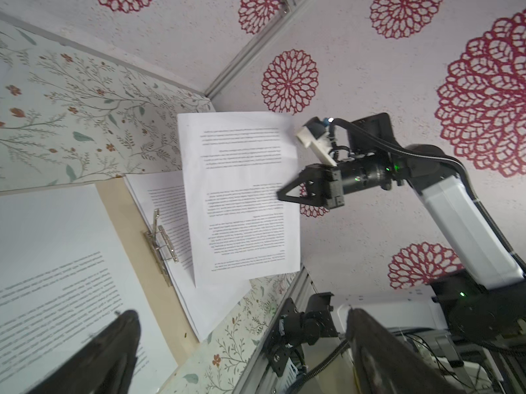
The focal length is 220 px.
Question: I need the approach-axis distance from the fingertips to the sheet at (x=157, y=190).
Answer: Around 14.0 in

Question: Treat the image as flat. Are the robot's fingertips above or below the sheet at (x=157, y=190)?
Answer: Below

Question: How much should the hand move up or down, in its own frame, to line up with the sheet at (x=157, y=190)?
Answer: Down by 4.3 in

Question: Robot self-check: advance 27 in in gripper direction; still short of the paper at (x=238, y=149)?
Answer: Nope

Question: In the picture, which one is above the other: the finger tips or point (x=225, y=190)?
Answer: Point (x=225, y=190)

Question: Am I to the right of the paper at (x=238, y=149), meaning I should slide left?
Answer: Yep

